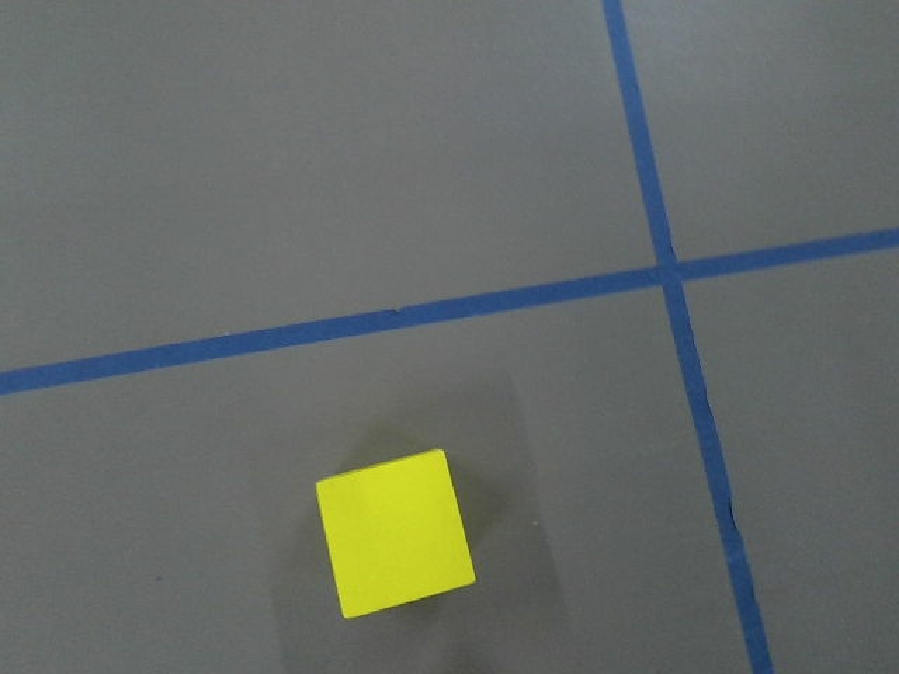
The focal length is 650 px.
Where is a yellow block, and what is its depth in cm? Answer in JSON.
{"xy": [395, 534], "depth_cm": 23.9}
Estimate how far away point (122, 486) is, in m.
0.29
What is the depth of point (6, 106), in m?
0.31
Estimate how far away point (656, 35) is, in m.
0.34
